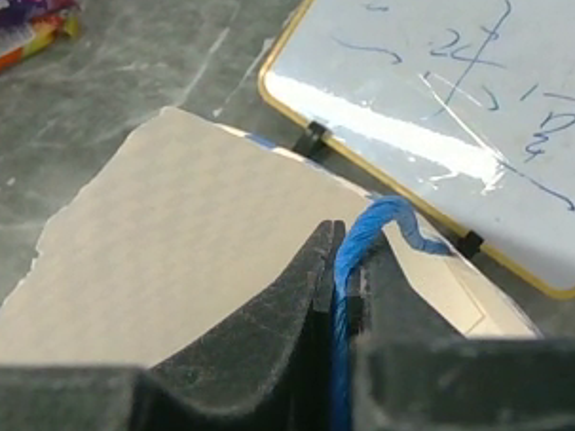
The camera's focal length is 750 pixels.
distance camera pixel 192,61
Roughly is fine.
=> 65 cm
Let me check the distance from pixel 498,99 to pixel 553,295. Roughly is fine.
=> 15 cm
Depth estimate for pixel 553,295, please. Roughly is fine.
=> 52 cm
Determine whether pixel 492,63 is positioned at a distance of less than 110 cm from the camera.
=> yep
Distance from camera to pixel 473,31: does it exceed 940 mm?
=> nope
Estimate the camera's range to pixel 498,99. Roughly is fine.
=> 54 cm
